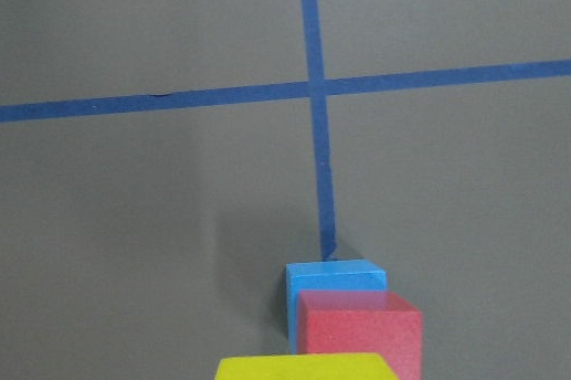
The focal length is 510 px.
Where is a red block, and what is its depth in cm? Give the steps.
Location: (339, 322)
Edge pixels: (297, 342), (420, 347)
Apparent size = sqrt((420 - 297)^2 + (347 - 342)^2) = 123 px
Actual size: about 5.5 cm
Distance from the camera = focal length * actual size / apparent size = 510 * 5.5 / 123 = 22.8 cm
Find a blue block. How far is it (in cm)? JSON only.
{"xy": [334, 274], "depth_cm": 26.9}
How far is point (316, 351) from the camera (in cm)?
22.5
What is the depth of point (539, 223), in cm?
32.0
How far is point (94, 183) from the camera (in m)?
0.313
